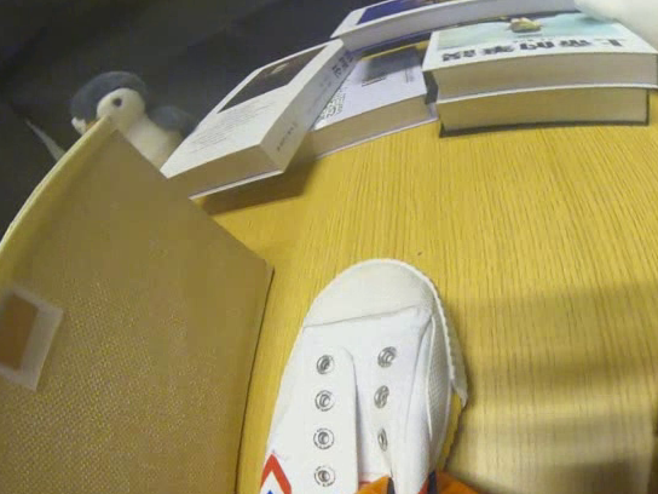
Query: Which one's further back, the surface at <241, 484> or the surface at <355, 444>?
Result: surface at <241, 484>
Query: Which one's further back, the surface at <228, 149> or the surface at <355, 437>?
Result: surface at <228, 149>
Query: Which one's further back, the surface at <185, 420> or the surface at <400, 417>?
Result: surface at <185, 420>
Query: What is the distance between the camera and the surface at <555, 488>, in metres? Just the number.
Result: 0.116
